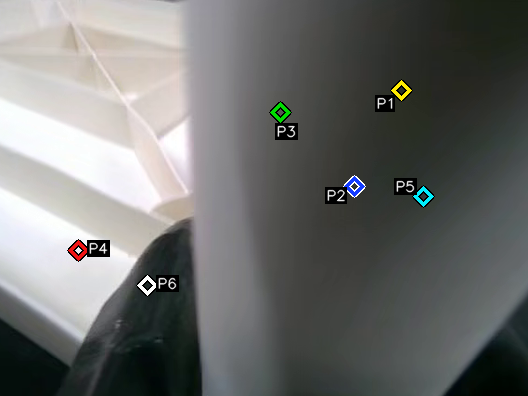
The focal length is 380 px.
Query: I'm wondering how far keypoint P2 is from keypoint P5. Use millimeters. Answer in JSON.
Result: {"value_mm": 13}
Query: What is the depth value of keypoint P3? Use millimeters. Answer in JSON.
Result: {"value_mm": 70}
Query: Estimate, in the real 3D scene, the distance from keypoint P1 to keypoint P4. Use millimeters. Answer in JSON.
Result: {"value_mm": 119}
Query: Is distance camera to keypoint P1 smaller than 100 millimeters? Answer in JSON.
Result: {"value": true}
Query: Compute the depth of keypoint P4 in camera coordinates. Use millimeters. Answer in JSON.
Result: {"value_mm": 132}
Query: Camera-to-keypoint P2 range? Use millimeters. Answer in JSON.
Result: {"value_mm": 67}
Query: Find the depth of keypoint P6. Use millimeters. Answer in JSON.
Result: {"value_mm": 63}
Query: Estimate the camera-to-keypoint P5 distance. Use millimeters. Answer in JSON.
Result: {"value_mm": 68}
